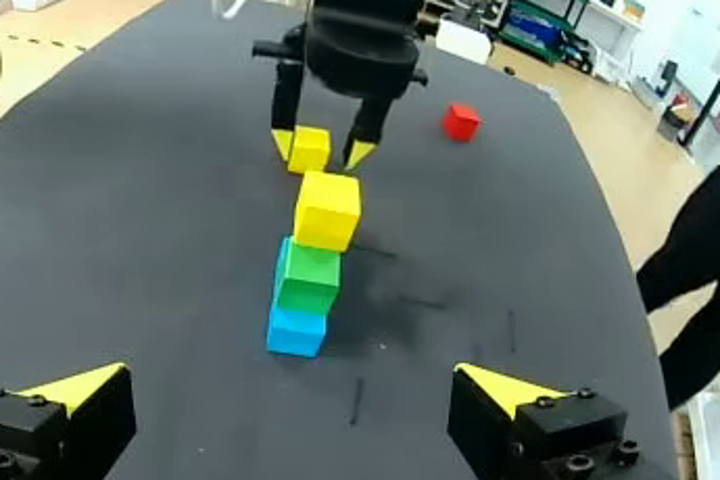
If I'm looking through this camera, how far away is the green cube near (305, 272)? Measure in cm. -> 23.3 cm
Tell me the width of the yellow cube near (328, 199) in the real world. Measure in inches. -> 1.3 in
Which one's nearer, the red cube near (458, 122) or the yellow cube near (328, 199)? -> The yellow cube
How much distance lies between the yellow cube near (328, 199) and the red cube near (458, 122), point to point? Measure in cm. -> 30.0 cm
